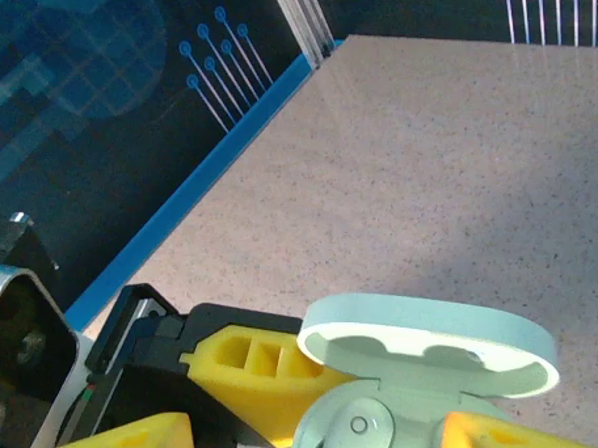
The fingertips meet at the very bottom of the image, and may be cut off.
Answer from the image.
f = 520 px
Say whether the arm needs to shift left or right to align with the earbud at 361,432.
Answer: right
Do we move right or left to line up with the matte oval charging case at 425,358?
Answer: right
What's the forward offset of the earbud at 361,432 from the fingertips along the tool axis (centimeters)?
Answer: 2.5
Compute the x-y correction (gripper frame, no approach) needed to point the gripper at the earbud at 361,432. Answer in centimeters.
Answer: right: 1.1 / down: 2.4
